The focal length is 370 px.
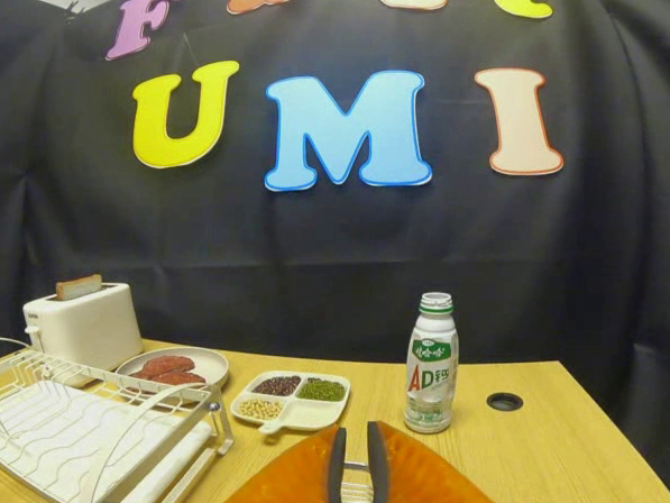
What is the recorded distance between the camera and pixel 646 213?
22.91 inches

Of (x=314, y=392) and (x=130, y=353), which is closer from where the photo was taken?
(x=314, y=392)

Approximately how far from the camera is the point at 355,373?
0.607m

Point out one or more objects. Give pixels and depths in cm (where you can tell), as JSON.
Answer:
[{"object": "upright bottle", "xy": [430, 364], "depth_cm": 38.2}, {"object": "wooden table", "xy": [565, 469], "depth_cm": 26.8}, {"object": "white wire dish rack", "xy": [81, 429]}, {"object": "white toaster", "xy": [84, 326], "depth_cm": 51.0}, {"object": "white divided dish", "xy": [293, 401], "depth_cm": 46.8}, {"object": "orange ribbed basket", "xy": [284, 492], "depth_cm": 8.2}]

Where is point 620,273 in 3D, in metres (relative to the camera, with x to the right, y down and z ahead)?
(0.618, 0.040, 0.627)

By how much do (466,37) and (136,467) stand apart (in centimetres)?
101.0

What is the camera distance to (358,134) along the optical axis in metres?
0.735

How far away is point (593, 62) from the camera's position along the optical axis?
0.599m

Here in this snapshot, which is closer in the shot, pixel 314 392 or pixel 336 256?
pixel 314 392

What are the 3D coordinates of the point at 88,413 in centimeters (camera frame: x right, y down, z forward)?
(-36.0, 25.1, 38.7)

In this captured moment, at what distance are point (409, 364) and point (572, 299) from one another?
1.637 feet

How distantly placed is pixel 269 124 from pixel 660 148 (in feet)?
2.843

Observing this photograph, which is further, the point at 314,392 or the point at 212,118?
the point at 212,118

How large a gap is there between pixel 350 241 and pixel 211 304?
0.356m

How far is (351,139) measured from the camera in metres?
0.738

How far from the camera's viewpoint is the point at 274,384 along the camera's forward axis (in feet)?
1.743

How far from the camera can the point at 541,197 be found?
0.676m

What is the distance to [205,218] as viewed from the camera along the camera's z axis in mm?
793
